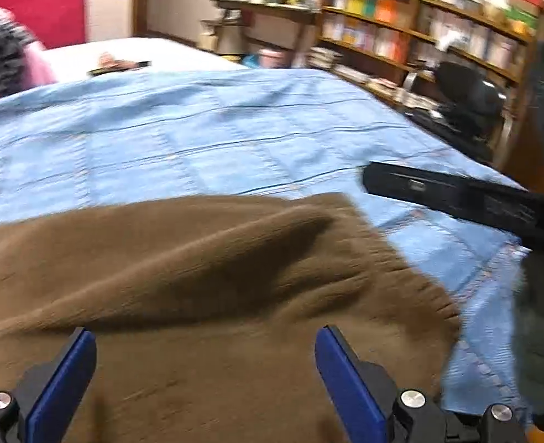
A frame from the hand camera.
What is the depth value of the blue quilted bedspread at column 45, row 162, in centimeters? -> 39.1 centimeters.
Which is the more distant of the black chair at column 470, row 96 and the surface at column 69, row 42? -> The surface at column 69, row 42.
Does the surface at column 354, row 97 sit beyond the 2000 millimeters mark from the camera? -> Nope.
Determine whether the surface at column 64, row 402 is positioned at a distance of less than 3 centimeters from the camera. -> Nope.
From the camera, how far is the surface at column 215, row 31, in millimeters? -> 3276 millimeters.
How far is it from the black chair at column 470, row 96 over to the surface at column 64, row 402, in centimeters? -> 194.4 centimeters.
